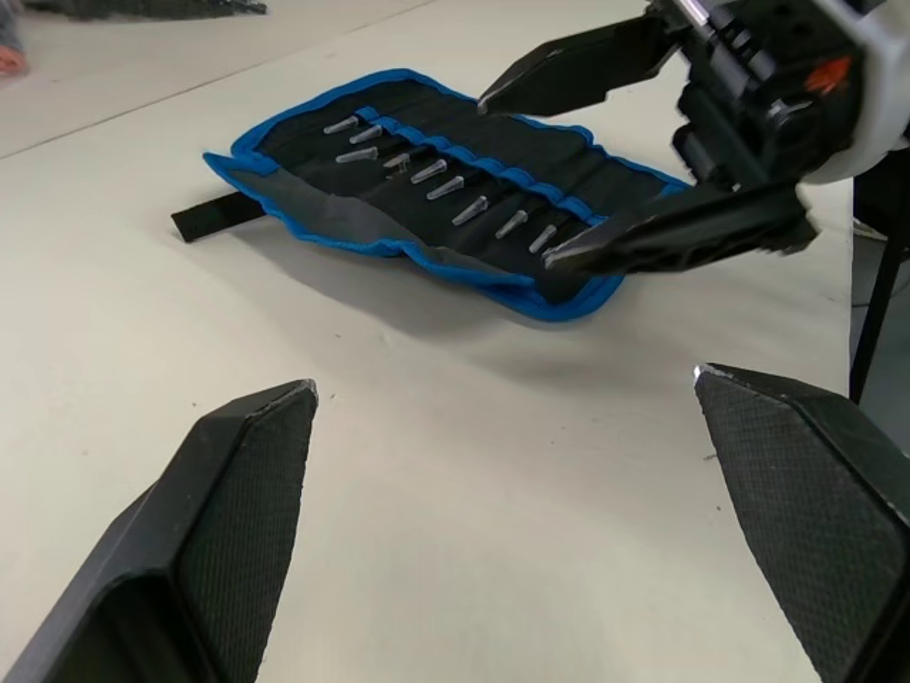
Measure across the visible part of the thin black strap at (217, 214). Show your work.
Actual size ≈ 3.8 cm
Edge pixels: (178, 229), (255, 201)
Apparent size = sqrt((255 - 178)^2 + (229 - 201)^2) = 82 px
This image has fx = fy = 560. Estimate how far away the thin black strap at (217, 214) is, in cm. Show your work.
Distance = focal length * actual size / apparent size = 560 * 3.8 / 82 = 26.0 cm
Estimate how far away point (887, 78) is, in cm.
15.5
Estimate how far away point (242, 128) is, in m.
0.316
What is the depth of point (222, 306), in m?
0.221
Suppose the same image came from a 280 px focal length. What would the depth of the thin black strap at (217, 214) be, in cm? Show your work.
Distance = focal length * actual size / apparent size = 280 * 3.8 / 82 = 13.0 cm
